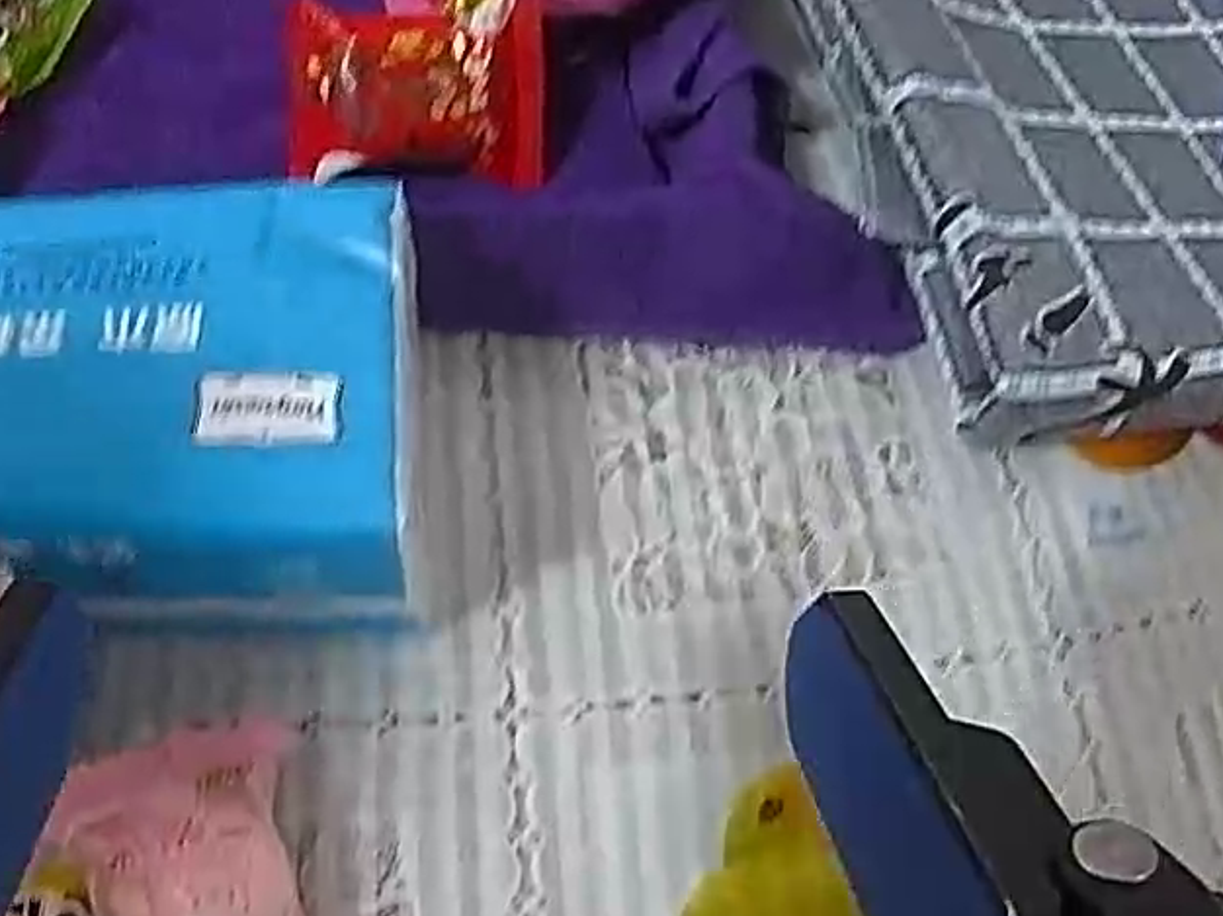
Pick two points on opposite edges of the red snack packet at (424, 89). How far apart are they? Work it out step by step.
Actual size ≈ 6.8 cm
Opposite edges: (289, 93), (541, 87)
Size in pixels = √((541 − 289)² + (93 − 87)²) = 252 px
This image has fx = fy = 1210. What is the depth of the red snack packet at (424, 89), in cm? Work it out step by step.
Depth = focal length × actual size ÷ size in pixels = 1210 × 6.8 ÷ 252 = 32.7 cm
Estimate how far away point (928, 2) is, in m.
0.304
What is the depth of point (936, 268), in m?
0.288
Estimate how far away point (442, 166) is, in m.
0.326
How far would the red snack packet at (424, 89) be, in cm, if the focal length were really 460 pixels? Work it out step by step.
Depth = focal length × actual size ÷ size in pixels = 460 × 6.8 ÷ 252 = 12.4 cm
